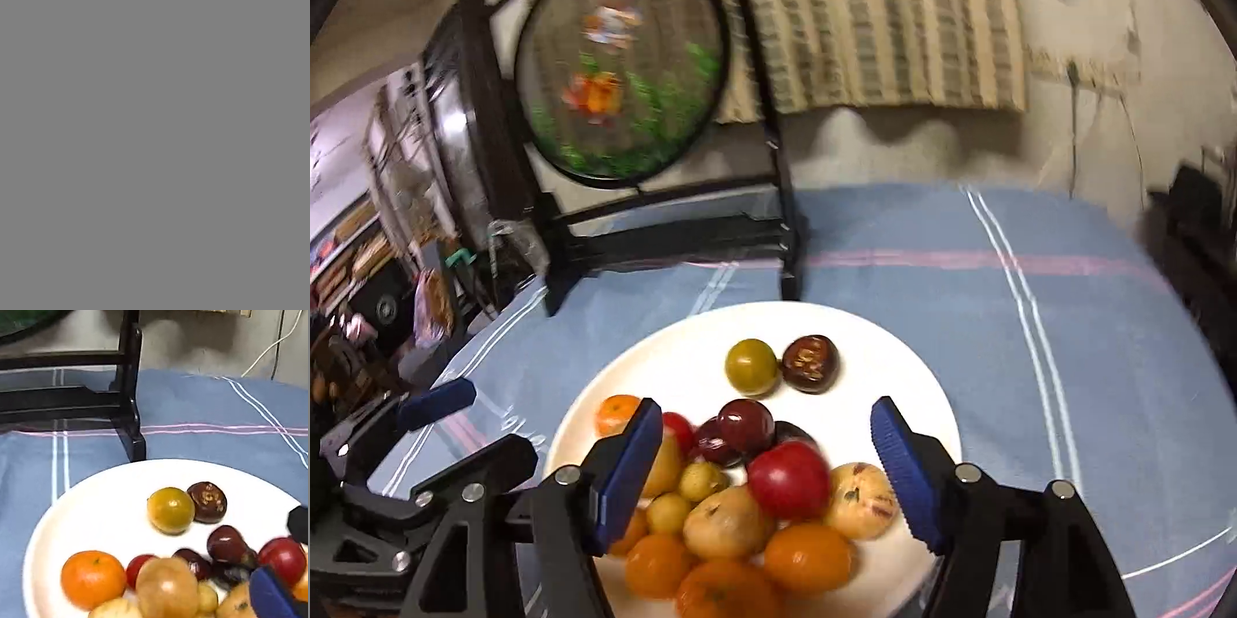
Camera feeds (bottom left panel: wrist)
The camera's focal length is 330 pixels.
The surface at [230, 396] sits 536 mm from the camera.
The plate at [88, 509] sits 271 mm from the camera.
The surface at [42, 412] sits 382 mm from the camera.
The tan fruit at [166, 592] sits 177 mm from the camera.
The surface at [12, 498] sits 296 mm from the camera.
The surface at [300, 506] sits 153 mm from the camera.
